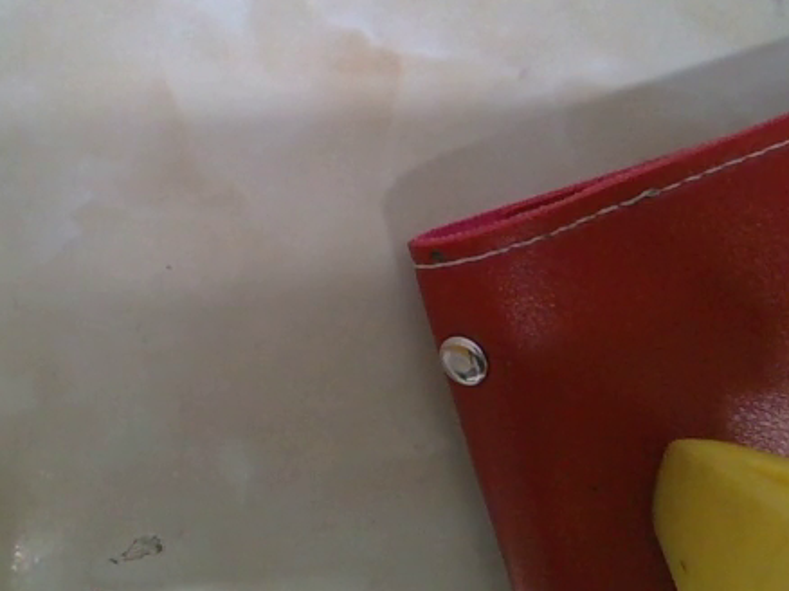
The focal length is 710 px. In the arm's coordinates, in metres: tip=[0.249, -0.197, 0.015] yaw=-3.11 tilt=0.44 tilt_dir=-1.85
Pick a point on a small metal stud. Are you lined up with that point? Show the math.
Small metal stud: pixel (463, 359)
Where the gripper would land: (298, 454)
Offset right in the picture ≈ 0.019 m
Offset up in the picture ≈ 0.015 m
Picture right, in the arm's axes = (cos(yaw), sin(yaw)) = (cos(-3.11), sin(-3.11)) = (-1.000, -0.032)
Picture up, in the arm's axes = (-sin(yaw), cos(yaw)) = (0.032, -1.000)
Move = offset right × picture right + offset up × picture up = 0.019 × (-1.000, -0.032) + 0.015 × (0.032, -1.000) = (-0.019, -0.016) m
Target = tip + move = (0.249, -0.197) + (-0.019, -0.016) = (0.230, -0.213) m
Length of the move = √((-0.019)² + (-0.016)²) = 0.025 m
Lined up (within 0.02 m)? 0.025 ≥ 0.02, so no
